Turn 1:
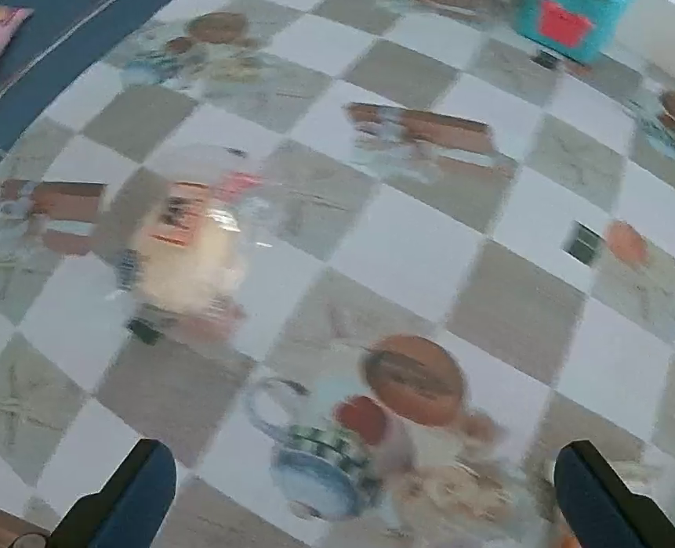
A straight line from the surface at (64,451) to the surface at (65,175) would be 6.7 in long.
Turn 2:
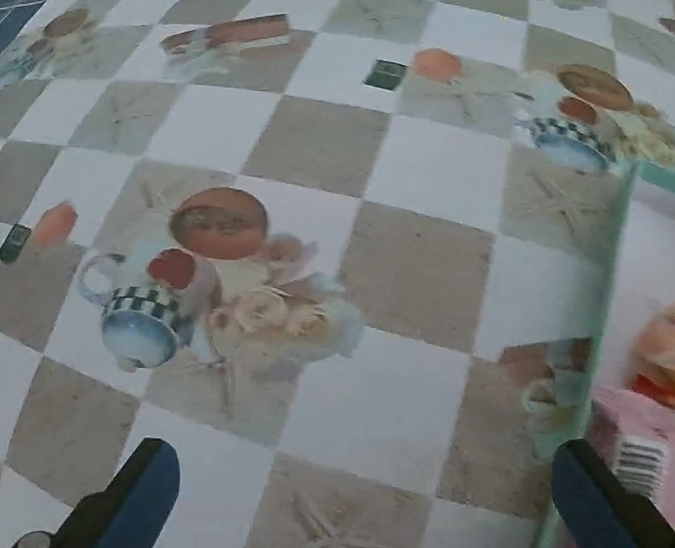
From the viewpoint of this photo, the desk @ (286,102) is 10.4 in away.
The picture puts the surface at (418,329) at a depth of 7.9 in.
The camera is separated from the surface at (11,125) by 11.3 in.
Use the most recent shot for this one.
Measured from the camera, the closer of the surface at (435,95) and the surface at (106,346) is the surface at (106,346).
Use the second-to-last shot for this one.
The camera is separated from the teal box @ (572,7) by 11.4 in.
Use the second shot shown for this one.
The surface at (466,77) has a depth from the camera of 10.4 in.
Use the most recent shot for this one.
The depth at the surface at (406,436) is 7.2 in.
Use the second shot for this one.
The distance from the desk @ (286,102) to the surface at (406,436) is 7.5 in.
